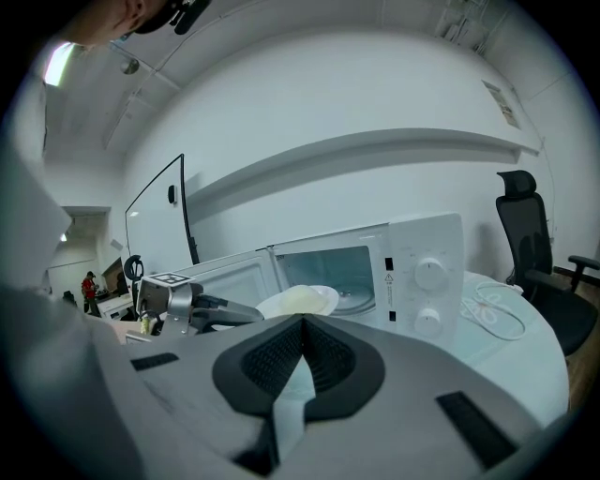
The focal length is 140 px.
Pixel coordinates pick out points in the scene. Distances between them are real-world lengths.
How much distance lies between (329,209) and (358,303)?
0.565 meters

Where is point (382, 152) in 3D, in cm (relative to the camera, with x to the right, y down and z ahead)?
(48.8, -53.0, 69.7)

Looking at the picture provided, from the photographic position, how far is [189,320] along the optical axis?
0.130 metres

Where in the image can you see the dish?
[300, 301]

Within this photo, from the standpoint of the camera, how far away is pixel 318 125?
2.062 ft

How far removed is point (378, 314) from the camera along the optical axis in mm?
237

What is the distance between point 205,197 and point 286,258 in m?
0.954

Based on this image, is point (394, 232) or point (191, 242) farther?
point (191, 242)

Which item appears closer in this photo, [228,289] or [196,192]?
[228,289]

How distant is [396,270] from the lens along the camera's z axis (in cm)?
17.8

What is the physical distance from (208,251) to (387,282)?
4.014ft

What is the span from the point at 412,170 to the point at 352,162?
1.228ft

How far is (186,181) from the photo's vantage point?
33.89 inches

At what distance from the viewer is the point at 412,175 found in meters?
0.671

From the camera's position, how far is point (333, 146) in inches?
27.63

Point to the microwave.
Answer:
(394,273)

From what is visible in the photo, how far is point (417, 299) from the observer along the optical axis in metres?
0.158

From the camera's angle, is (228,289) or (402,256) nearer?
(402,256)

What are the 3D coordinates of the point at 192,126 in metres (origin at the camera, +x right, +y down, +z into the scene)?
(-0.910, -0.961, 0.809)
